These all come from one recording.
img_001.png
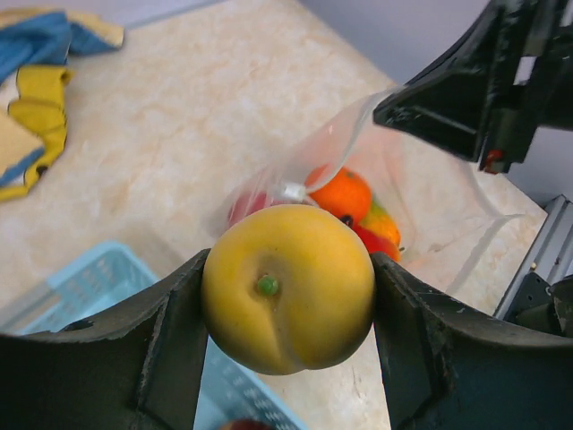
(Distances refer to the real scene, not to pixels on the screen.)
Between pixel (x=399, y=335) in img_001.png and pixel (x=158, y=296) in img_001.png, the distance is 3 in.
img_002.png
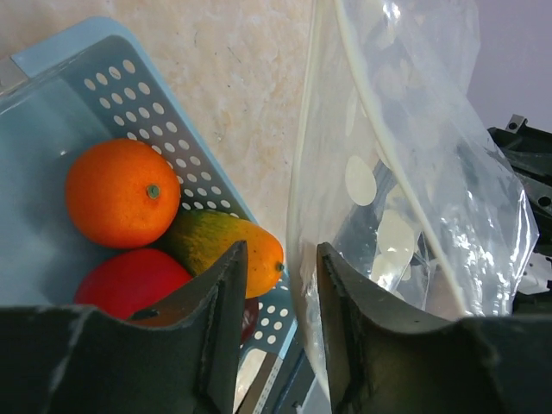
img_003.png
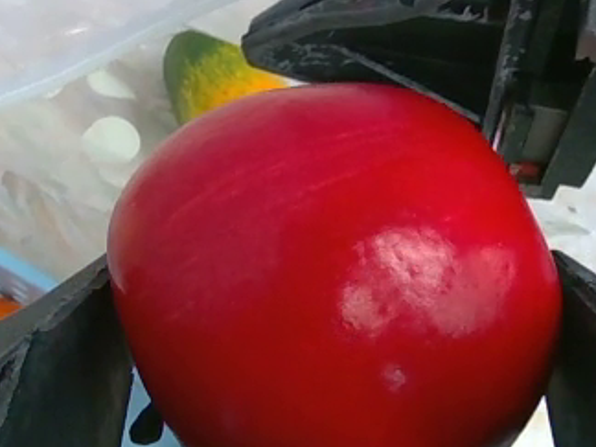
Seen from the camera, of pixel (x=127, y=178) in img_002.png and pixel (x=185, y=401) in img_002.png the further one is pixel (x=127, y=178) in img_002.png.
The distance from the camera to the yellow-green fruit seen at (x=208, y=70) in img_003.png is 14 in.
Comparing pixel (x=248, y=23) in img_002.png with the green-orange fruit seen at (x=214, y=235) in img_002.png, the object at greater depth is pixel (x=248, y=23) in img_002.png.
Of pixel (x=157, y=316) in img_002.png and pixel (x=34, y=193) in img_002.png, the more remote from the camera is pixel (x=34, y=193) in img_002.png.
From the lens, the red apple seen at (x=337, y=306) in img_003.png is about 4 in away.
